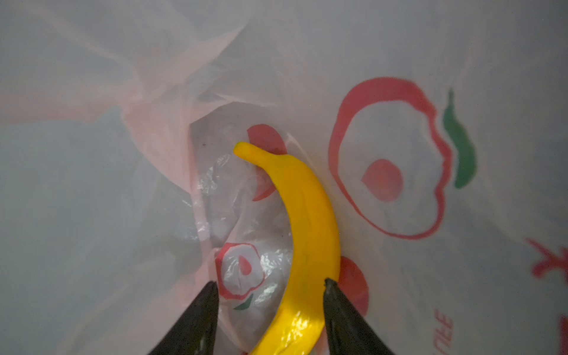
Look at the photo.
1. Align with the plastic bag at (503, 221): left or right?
Right, judging by the image.
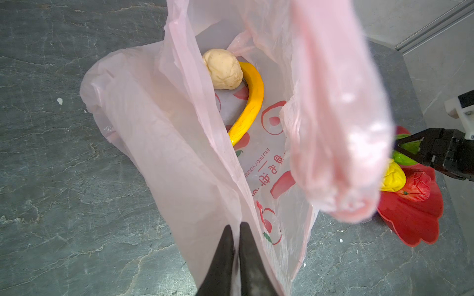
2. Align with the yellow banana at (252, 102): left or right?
Right, judging by the image.
